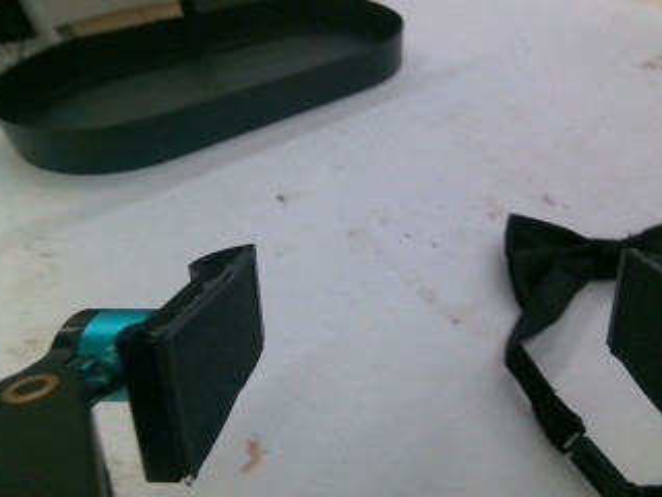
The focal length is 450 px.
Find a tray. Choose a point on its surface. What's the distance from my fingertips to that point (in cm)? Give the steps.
Where the fingertips would meet: at (429, 278), depth ~ 11.4 cm
Tray: at (201, 83), depth ~ 34.6 cm
Ahead = object depth - fingertip depth = 34.6 - 11.4 = 23.2 cm
Right of the fingertips ~ -15.7 cm
Down from the fingertips ~ -13.5 cm
Total distance = sqrt(ahead**2 + right**2 + down**2) = sqrt(23.2**2 + (-15.7)**2 + (-13.5)**2) = 31.1 cm
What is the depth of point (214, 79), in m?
0.352
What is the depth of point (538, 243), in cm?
20.3
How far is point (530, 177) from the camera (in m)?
0.260
